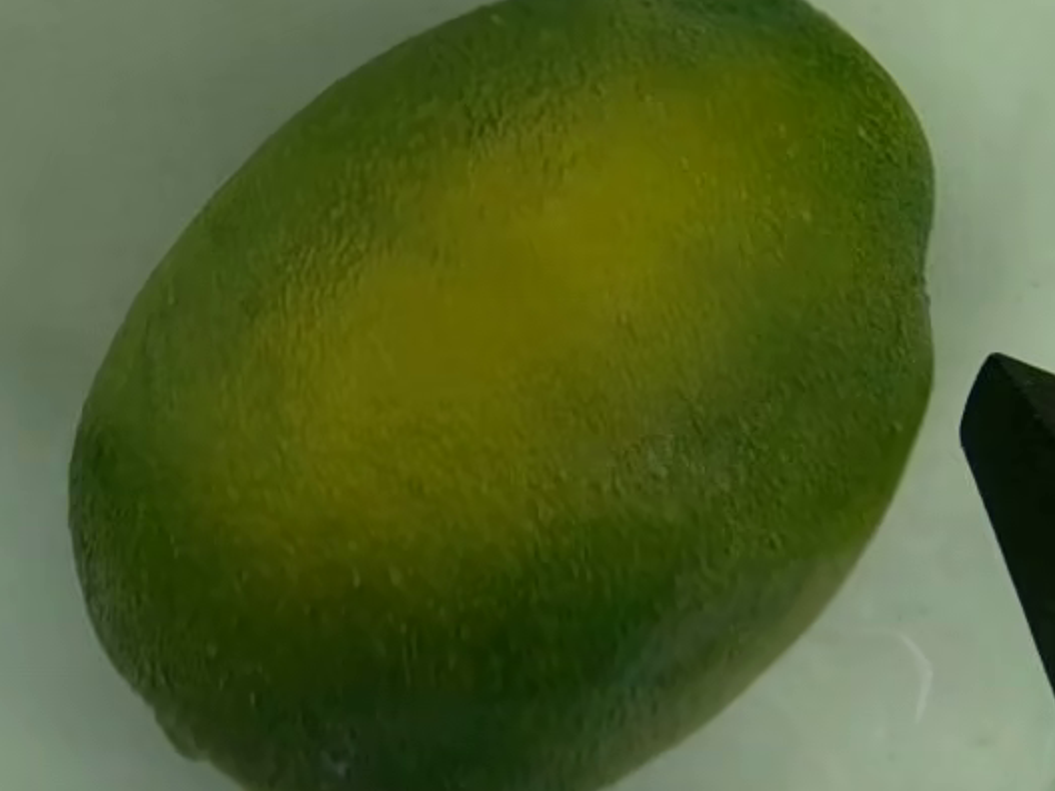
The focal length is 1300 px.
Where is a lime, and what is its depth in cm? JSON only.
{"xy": [505, 405], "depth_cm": 9.3}
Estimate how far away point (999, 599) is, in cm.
15.5
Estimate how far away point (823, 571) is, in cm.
10.4
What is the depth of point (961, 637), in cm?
15.7
